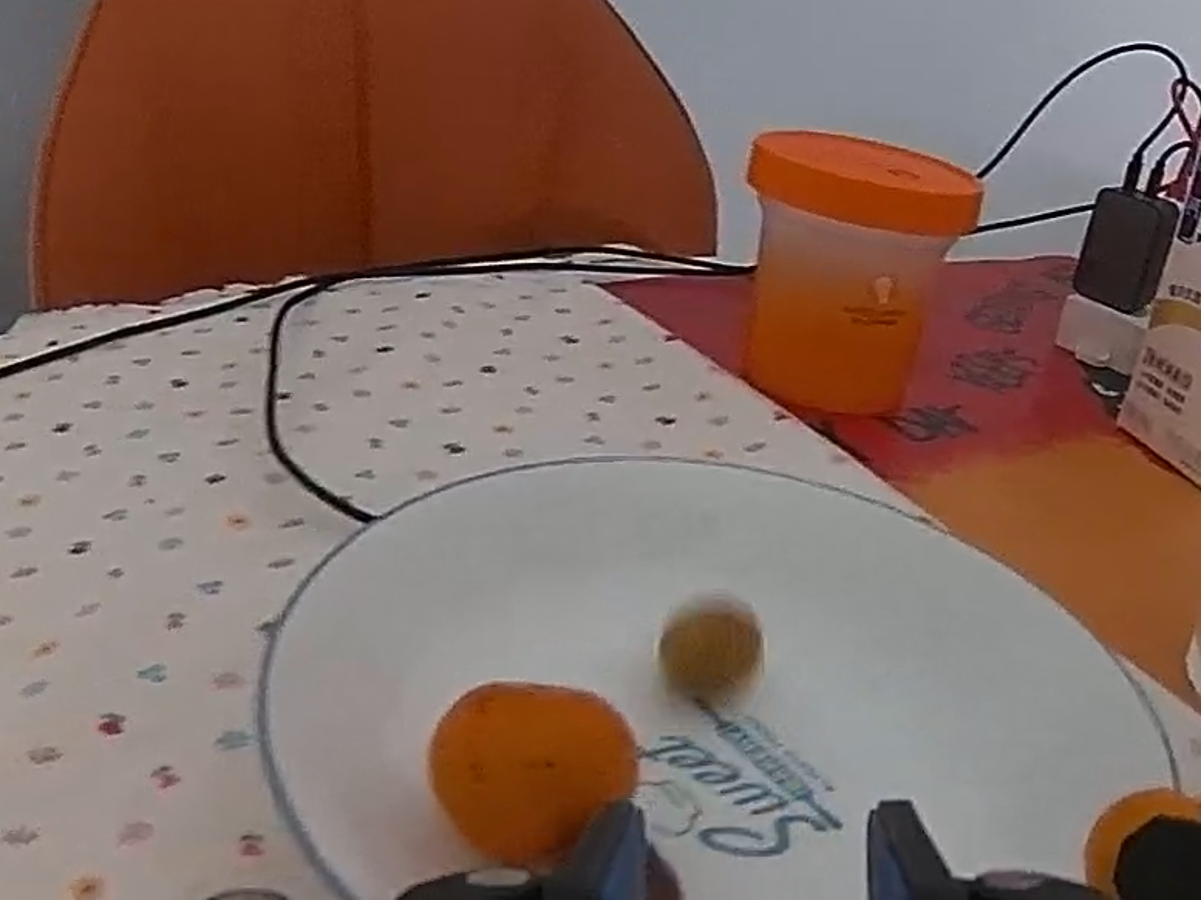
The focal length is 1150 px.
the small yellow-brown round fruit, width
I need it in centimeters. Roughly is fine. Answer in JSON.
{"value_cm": 3}
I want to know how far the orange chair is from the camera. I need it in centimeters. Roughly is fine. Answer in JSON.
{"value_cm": 71}
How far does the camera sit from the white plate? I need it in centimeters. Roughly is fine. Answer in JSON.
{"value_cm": 32}
